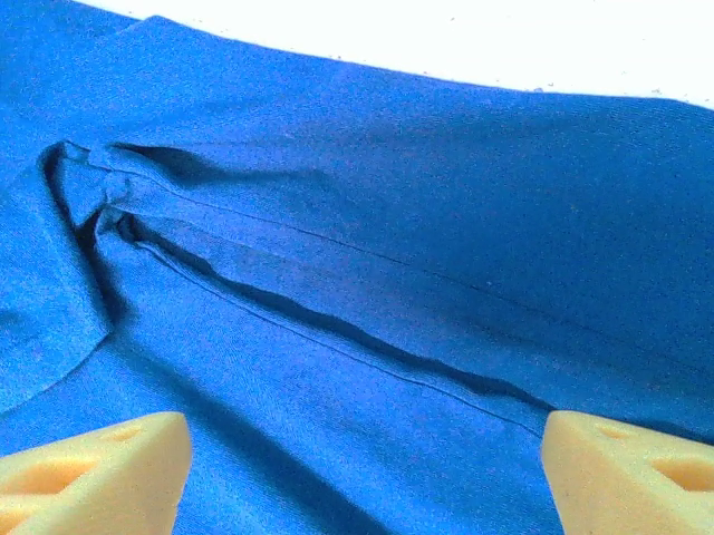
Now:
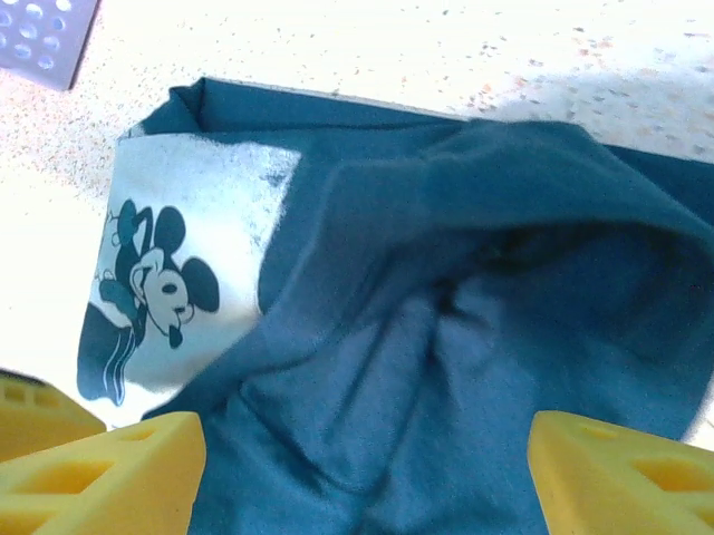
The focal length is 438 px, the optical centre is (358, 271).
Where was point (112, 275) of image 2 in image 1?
out of view
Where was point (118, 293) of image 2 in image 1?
out of view
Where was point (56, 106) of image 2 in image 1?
out of view
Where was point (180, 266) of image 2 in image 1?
out of view
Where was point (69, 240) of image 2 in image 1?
out of view
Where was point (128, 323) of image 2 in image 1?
out of view
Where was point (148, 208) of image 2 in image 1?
out of view
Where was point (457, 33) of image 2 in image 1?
out of view
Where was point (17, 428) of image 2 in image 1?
out of view
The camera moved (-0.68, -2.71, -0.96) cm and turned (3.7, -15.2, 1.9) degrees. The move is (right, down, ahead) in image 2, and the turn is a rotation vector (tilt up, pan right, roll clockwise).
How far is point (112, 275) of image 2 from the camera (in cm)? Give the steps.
Same point in image 1: out of view, so can't triangulate
Depth ≈ 24.0 cm
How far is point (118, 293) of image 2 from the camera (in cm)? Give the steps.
Same point in image 1: out of view, so can't triangulate
Depth ≈ 24.0 cm
